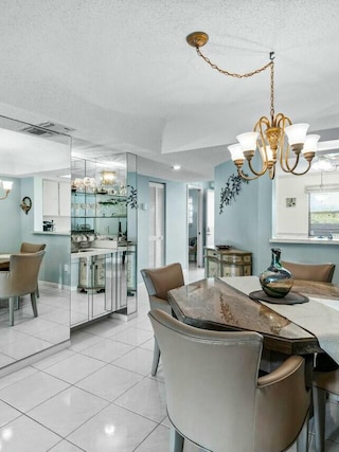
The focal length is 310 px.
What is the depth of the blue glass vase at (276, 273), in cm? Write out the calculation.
Edge pixels: (276, 247), (277, 299)
True size ~ 35.0 cm
Size in pixels = sqrt((277 - 276)**2 + (299 - 247)**2) = 52 px
Distance from the camera = focal length * true size / size in pixels = 310 * 35.0 / 52 = 208.7 cm
